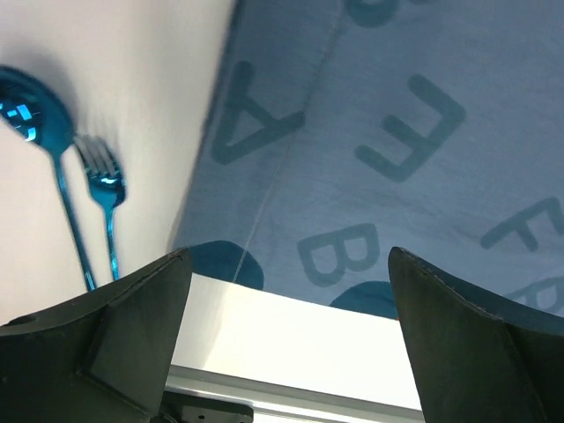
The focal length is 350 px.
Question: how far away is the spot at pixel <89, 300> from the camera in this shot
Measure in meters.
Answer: 0.089 meters

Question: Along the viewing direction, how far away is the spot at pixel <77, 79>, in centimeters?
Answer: 18.6 centimeters

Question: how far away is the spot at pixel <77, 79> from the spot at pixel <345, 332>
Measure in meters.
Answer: 0.263 meters

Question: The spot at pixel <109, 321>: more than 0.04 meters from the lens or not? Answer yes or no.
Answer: Yes

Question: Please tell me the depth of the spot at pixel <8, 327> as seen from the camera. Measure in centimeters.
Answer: 6.8 centimeters

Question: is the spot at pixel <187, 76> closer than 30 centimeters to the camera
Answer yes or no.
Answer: Yes

